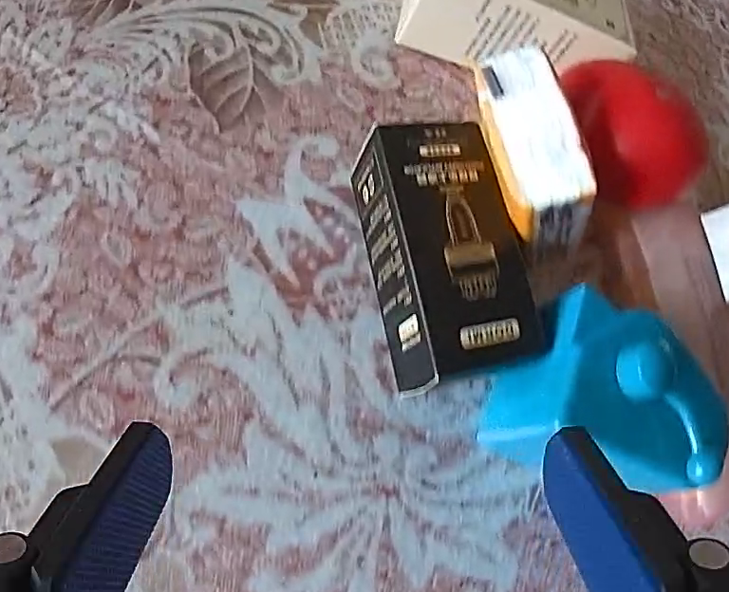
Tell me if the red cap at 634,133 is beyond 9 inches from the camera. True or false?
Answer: False
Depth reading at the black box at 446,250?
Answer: Around 6.8 inches
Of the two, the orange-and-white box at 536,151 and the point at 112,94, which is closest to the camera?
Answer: The orange-and-white box at 536,151
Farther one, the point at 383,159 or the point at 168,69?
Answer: The point at 168,69
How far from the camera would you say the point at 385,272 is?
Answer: Around 7.4 inches
